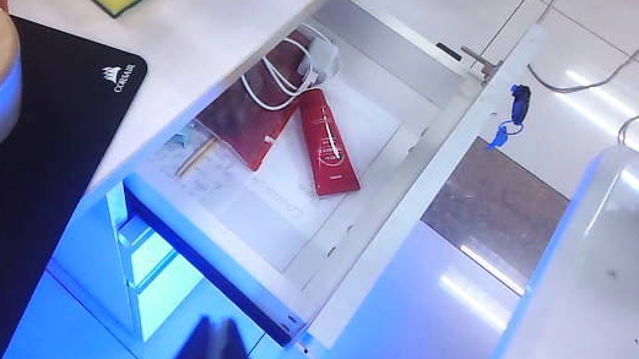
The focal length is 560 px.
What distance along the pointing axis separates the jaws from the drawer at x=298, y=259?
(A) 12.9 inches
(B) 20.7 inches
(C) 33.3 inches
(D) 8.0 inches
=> (A) 12.9 inches
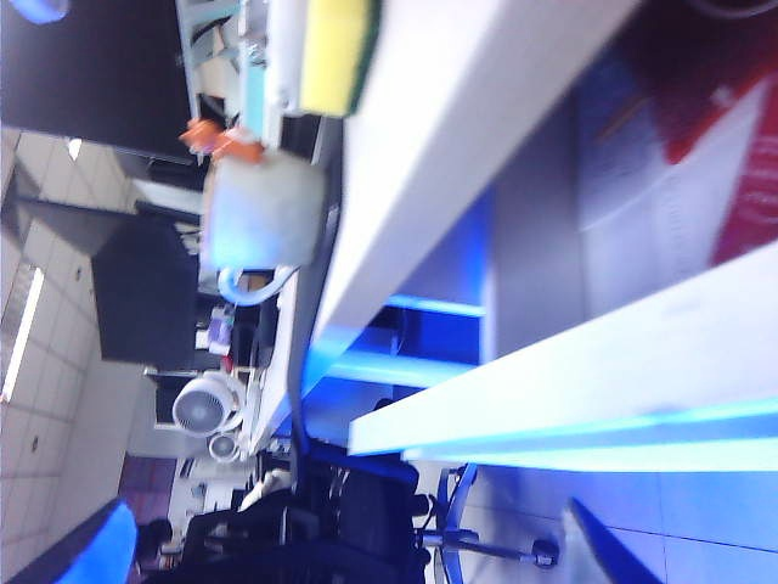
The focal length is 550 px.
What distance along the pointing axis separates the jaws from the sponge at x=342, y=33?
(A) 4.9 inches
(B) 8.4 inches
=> (B) 8.4 inches
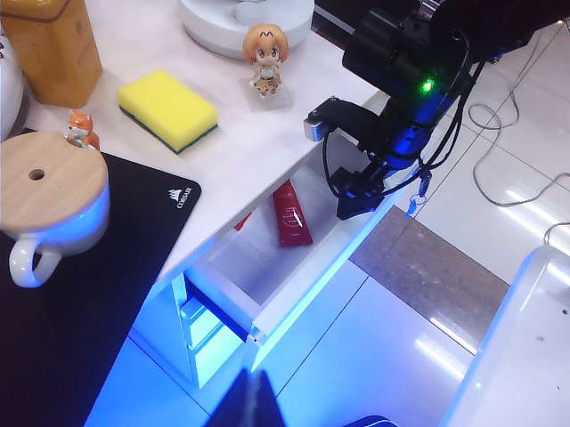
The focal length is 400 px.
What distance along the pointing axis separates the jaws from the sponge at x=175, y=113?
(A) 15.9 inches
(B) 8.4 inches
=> (A) 15.9 inches
